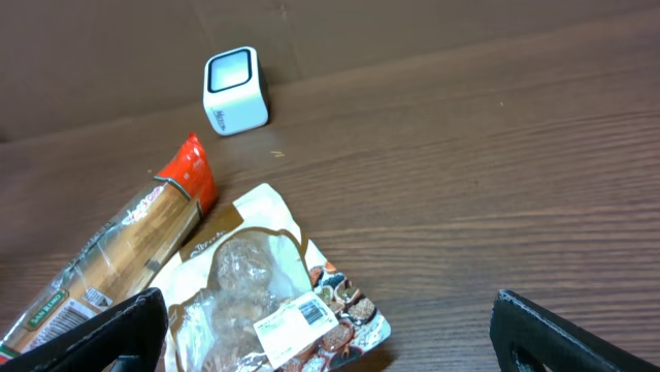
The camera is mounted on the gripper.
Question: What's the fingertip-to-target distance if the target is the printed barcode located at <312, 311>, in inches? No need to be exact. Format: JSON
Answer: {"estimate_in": 6}

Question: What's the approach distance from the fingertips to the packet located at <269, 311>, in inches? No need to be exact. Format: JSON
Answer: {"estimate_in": 4}

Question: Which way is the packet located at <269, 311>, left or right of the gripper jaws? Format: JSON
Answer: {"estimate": "left"}

